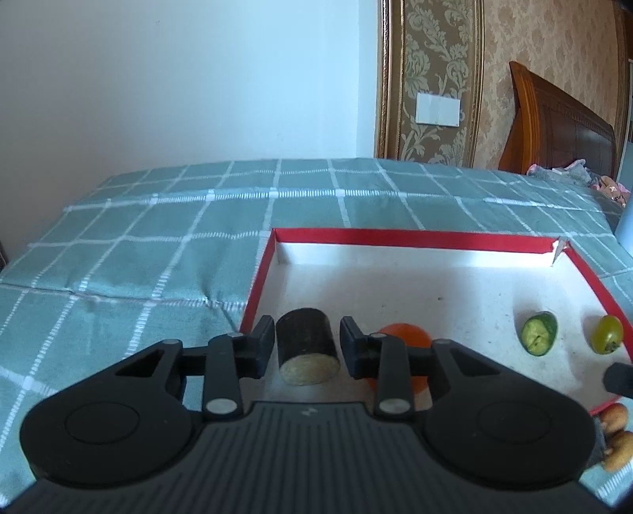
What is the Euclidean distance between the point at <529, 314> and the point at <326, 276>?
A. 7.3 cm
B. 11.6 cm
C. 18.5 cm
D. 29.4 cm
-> C
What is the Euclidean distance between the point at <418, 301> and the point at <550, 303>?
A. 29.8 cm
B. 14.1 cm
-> B
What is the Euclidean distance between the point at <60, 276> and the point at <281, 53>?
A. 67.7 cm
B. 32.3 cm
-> A
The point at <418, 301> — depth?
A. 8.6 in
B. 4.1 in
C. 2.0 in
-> A
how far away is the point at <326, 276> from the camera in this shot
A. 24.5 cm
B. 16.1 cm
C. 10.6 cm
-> A
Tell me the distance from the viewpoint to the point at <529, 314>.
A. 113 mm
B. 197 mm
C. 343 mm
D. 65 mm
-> B
